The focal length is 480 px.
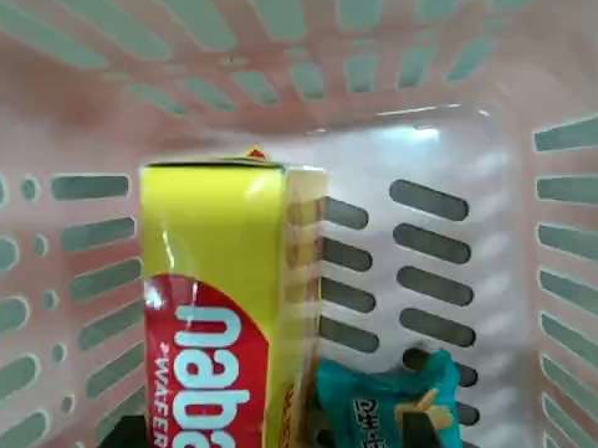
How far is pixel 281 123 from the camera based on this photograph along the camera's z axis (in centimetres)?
19.8

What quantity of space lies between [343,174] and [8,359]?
0.444 ft

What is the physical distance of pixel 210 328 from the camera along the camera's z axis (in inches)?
4.60

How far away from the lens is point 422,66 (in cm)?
15.3

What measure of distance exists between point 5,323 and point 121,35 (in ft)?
0.264

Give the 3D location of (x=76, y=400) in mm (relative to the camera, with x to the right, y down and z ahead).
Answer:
(-71, 56, 150)

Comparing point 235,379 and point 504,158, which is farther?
point 504,158

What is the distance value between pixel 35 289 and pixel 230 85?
0.278ft

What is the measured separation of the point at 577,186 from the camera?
14.7cm

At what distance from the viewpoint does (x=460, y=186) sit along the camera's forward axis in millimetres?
197

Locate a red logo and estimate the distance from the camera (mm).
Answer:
(224, 325), 117 mm

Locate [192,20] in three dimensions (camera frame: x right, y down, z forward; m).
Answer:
(-0.022, -0.042, 0.102)

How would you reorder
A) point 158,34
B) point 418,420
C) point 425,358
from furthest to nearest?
point 425,358 > point 418,420 > point 158,34

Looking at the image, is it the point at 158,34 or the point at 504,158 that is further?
the point at 504,158

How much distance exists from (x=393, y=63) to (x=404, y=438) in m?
0.109

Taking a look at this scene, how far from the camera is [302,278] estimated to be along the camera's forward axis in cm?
15.3

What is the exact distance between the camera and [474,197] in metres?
0.197

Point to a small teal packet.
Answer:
(372, 436)

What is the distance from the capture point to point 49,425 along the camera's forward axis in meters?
0.138
